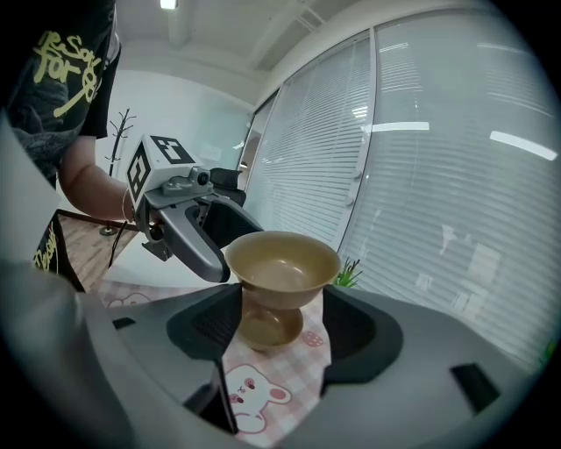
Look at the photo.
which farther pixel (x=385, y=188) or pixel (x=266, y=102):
pixel (x=266, y=102)
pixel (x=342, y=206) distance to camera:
18 in
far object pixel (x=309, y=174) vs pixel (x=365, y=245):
pixel (x=309, y=174)
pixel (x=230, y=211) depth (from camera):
7 in
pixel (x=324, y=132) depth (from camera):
22 in
